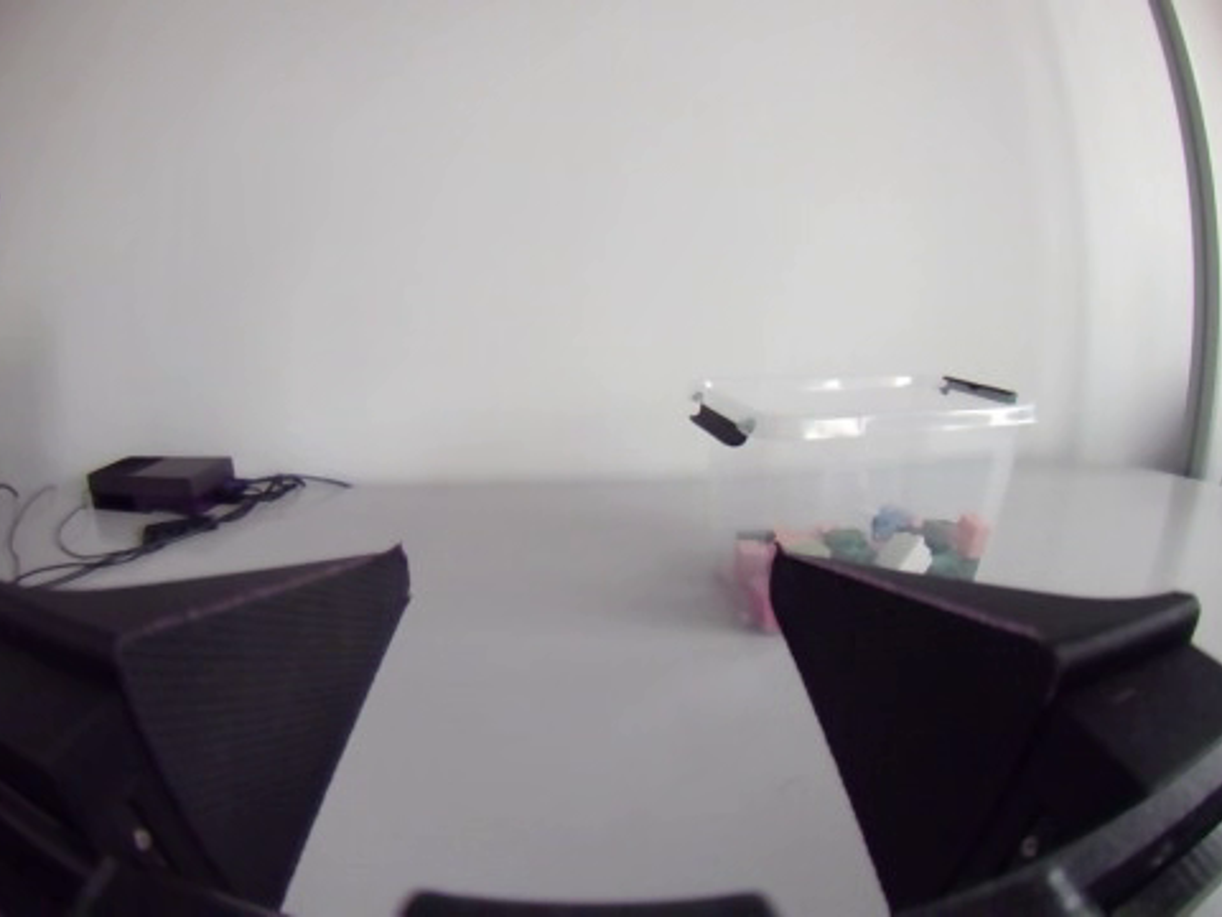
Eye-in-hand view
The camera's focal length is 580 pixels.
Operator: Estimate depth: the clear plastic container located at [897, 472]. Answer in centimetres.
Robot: approx. 37.2 centimetres
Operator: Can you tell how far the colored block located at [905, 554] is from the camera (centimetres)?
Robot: approx. 39.8 centimetres
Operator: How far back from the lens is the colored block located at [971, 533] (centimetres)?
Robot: approx. 39.9 centimetres
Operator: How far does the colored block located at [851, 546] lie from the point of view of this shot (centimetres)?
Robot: approx. 39.2 centimetres
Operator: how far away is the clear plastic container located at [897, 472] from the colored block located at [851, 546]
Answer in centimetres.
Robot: approx. 6.5 centimetres
